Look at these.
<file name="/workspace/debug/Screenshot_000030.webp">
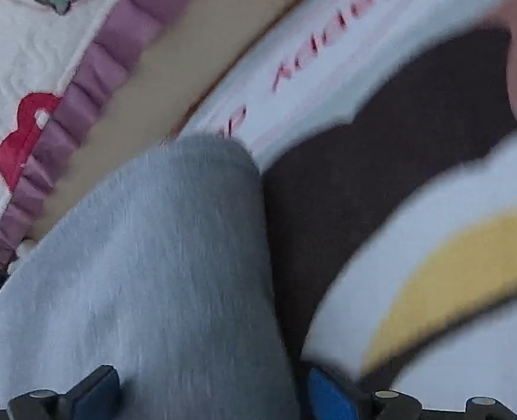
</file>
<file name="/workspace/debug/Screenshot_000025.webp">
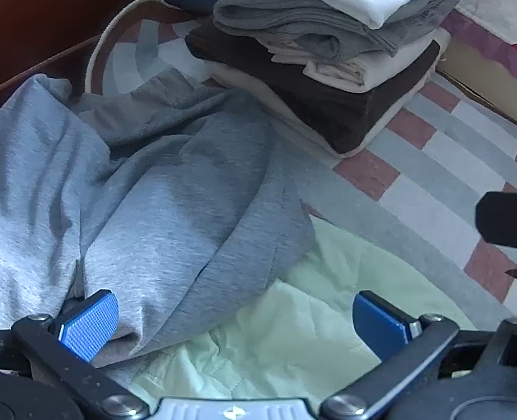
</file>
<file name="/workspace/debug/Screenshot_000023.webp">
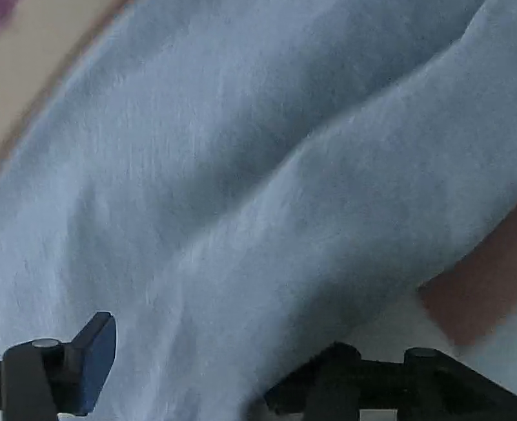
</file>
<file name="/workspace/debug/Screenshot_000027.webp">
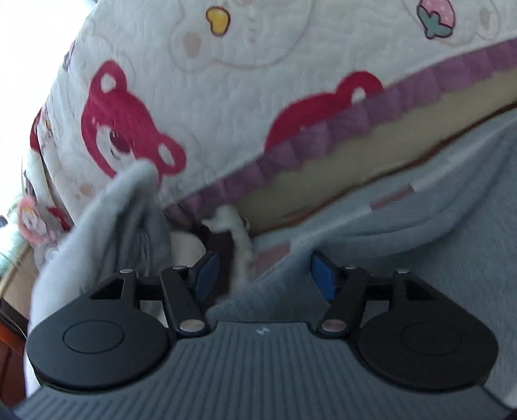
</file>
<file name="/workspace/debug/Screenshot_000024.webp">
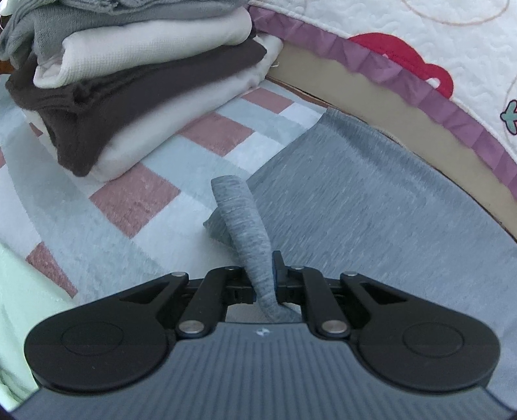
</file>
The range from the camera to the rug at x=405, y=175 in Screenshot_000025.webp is 45.3 centimeters.
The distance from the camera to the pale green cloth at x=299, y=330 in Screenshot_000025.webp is 30.9 centimeters.
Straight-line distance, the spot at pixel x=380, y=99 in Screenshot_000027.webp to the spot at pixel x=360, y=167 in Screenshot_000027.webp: 10.7 centimeters.
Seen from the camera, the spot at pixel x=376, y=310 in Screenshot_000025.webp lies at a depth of 11.9 centimeters.
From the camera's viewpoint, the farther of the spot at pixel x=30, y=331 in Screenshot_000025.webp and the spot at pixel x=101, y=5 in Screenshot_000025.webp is the spot at pixel x=101, y=5 in Screenshot_000025.webp.
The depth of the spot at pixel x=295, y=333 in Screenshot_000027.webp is 5.8 centimeters.
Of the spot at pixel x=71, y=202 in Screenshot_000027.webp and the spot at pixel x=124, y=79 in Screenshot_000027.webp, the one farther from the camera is the spot at pixel x=71, y=202 in Screenshot_000027.webp.
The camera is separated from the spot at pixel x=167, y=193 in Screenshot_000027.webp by 40.9 centimeters.
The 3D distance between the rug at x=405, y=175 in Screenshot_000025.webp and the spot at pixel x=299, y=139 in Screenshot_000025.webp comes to 14.5 centimeters.
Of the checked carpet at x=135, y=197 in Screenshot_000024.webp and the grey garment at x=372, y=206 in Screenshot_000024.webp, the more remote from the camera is the grey garment.
